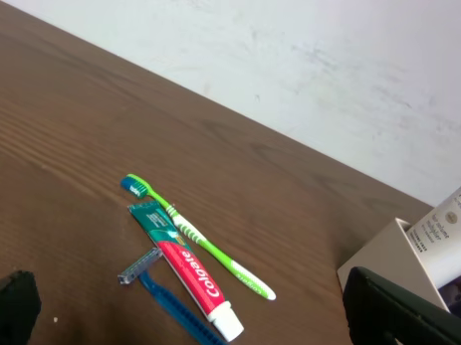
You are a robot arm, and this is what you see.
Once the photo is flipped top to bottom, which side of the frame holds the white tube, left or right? right
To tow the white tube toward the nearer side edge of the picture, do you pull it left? no
